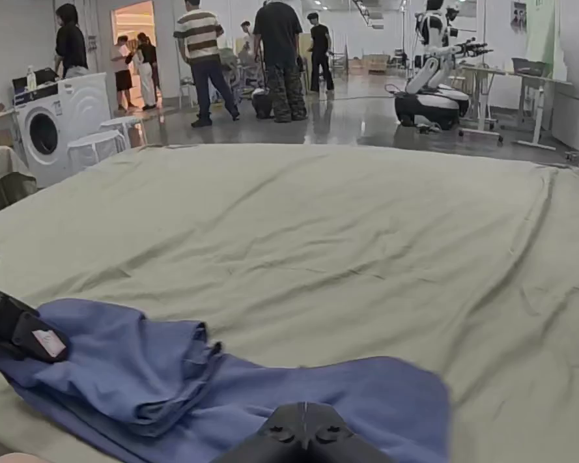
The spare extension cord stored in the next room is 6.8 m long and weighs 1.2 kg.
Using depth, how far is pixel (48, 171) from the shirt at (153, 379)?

About 3088 mm.

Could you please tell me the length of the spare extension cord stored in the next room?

6.8 m

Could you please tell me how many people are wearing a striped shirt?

One

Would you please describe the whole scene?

A blue cloth lies partly folded on a surface covered with a wrinkled, pale greenish-beige cloth, with dark gripper parts at the edges of the view. Behind it is a bright indoor workspace with a shiny grey floor, where several people are standing. A white appliance is on the left, and a black and white robot is near some tables on the right.

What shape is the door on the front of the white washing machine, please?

Round, like a circle

